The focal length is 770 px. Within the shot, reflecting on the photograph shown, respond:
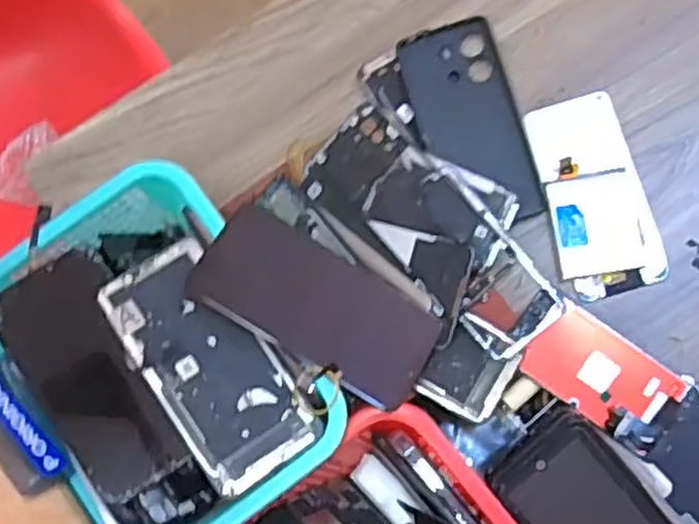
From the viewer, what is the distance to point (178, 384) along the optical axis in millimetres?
481

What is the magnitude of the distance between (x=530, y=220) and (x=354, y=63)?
0.19 metres

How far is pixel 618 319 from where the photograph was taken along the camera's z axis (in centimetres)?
56.4

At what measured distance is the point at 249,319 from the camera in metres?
0.49

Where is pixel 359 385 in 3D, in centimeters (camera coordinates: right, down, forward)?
(0.7, 7.6, 47.2)

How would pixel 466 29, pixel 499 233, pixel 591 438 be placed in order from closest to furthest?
pixel 591 438 < pixel 499 233 < pixel 466 29

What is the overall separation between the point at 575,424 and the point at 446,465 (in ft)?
0.28

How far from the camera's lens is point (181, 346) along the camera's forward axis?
48.4cm

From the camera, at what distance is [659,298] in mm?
561

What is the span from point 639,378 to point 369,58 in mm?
323

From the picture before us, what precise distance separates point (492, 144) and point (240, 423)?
0.929 ft

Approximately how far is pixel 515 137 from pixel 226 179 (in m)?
0.23

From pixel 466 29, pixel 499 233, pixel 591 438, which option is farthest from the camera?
pixel 466 29

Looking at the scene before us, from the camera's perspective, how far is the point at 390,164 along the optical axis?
54.8cm

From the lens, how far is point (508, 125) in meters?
0.59

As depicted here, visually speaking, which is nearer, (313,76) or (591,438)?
(591,438)

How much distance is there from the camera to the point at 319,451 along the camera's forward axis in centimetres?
47.2

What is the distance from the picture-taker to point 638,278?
563mm

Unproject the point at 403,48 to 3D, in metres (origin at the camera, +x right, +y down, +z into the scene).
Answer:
(0.044, -0.168, 0.618)

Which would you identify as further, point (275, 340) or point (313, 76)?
point (313, 76)

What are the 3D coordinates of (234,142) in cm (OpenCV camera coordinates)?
(-8.9, -9.4, 62.3)

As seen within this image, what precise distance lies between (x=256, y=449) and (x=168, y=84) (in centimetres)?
32.5

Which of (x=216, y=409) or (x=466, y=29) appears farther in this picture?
(x=466, y=29)
